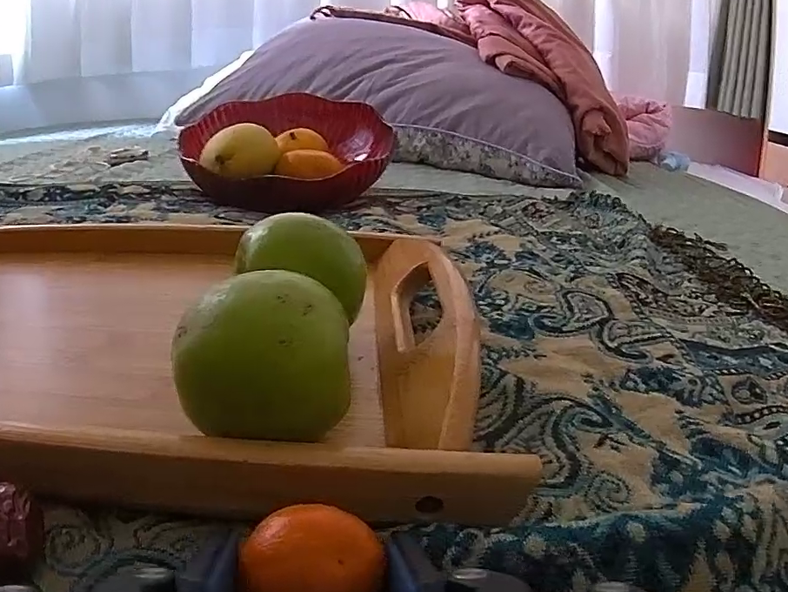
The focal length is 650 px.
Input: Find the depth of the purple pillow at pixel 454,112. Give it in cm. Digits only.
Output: 88.4
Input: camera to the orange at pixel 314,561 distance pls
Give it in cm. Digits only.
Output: 13.0
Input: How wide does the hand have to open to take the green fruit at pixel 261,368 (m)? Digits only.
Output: 0.052
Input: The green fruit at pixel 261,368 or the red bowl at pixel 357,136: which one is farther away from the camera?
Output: red bowl
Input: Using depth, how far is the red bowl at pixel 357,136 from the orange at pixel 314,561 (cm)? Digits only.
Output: 59.7
